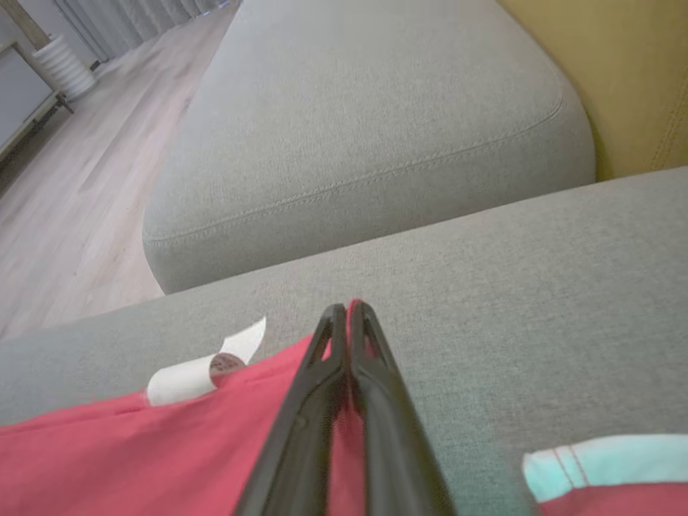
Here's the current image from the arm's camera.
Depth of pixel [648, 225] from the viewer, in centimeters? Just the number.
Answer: 20.4
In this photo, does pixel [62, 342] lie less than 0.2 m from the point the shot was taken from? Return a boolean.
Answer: False
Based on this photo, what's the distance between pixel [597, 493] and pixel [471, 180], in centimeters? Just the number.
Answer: 30.1
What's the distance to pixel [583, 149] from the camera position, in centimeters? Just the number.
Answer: 36.2
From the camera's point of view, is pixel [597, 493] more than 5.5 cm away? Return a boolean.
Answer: True
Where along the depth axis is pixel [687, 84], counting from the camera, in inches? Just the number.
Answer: 11.2
